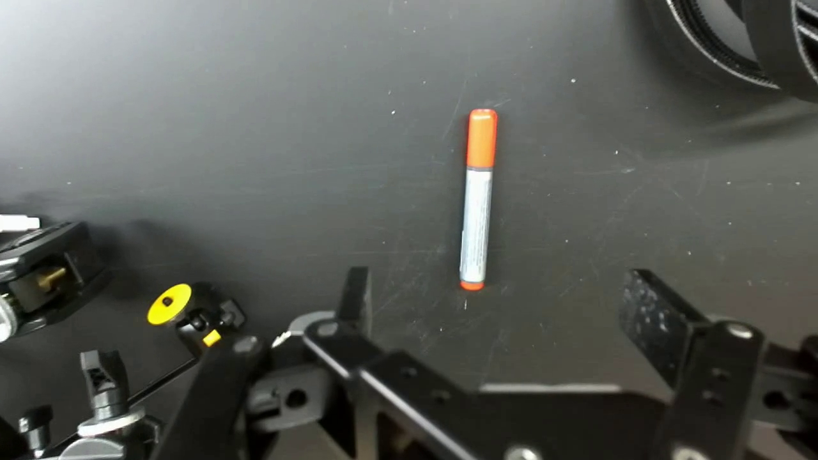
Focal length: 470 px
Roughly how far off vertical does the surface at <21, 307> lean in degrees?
7 deg
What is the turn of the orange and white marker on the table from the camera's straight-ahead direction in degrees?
0 deg
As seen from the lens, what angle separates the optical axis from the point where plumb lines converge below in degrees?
21 deg
